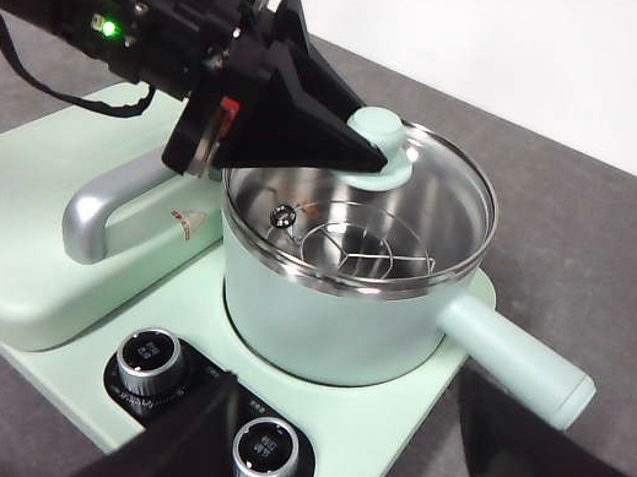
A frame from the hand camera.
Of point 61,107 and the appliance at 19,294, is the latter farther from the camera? No
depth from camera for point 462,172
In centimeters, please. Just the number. 33.9
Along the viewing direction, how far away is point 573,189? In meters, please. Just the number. 0.589
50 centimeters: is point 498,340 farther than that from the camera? No
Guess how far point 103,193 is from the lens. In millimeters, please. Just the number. 321
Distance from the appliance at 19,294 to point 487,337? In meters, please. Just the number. 0.254
